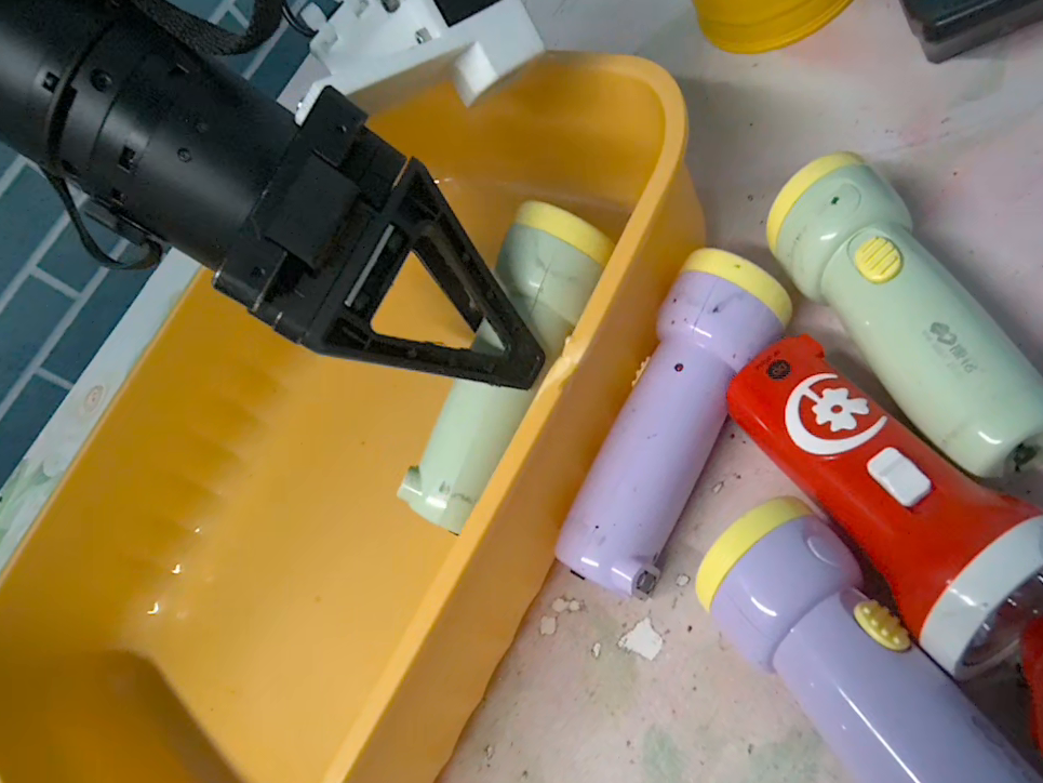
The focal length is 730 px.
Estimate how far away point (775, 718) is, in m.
0.241
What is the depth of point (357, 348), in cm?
23.8
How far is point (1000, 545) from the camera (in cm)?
18.9
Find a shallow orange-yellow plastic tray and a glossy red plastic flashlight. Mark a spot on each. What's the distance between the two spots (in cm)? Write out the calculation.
Shallow orange-yellow plastic tray: pixel (236, 653), depth ≈ 35.7 cm
Glossy red plastic flashlight: pixel (971, 554), depth ≈ 19.2 cm
Gap across the image ≈ 28.6 cm
Depth gap = 35.7 − 19.2 = 16.5 cm
Straight-line distance = √(gap across the image² + depth gap²) = √(28.6² + 16.5²) = 33.0 cm
